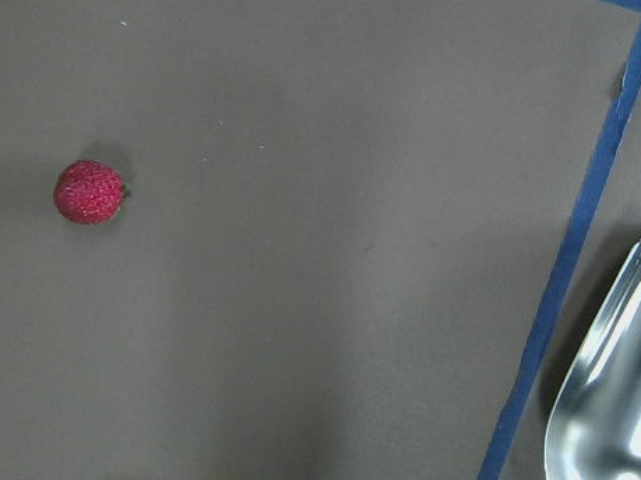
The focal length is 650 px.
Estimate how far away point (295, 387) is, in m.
0.327
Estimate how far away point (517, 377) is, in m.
0.317
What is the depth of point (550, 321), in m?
0.313
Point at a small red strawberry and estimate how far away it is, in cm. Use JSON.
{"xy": [91, 190], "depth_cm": 30.5}
